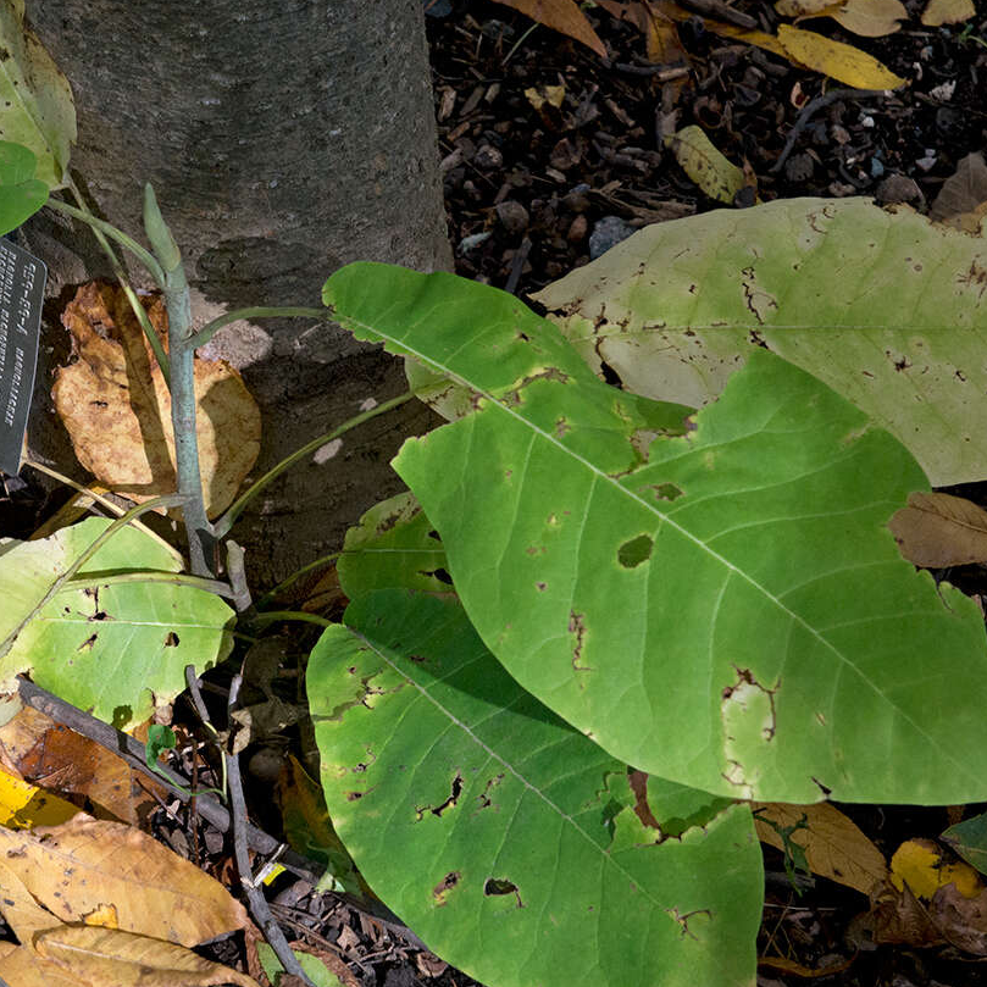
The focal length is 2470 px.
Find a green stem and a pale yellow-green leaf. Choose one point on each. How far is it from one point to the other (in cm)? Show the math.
Green stem: pixel (181, 380), depth ≈ 86.6 cm
Pale yellow-green leaf: pixel (869, 320), depth ≈ 88.0 cm
Gap across the image ≈ 24.5 cm
Depth gap = 88.0 − 86.6 = 1.4 cm
Distance = √(gap across the image² + depth gap²) = √(24.5² + 1.4²) = 24.5 cm
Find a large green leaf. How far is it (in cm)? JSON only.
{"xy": [688, 563], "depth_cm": 76.3}
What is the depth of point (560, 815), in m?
0.816
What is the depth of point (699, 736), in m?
0.750
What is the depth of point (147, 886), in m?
0.900
